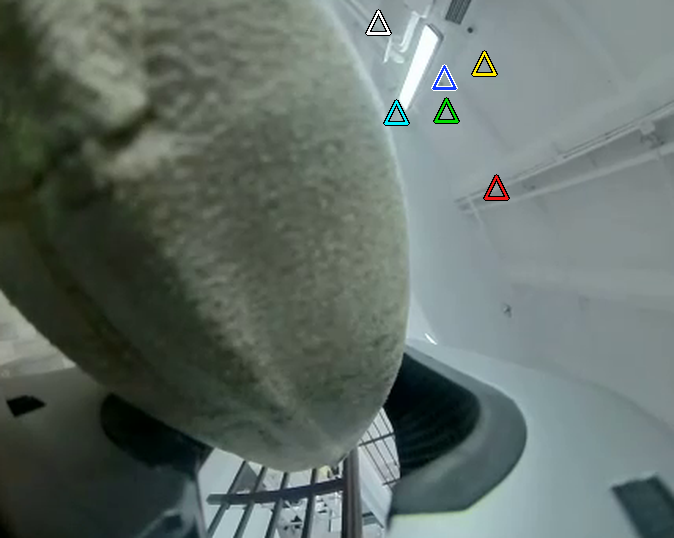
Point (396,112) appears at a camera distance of 3.75 m.
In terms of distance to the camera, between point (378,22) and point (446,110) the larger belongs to point (446,110).
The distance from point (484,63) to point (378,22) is 1.24 m.
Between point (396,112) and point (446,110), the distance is 1.22 m.
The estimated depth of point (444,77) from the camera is 2.39 m.
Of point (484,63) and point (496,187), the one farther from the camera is point (496,187).
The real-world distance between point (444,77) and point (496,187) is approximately 1.60 m.
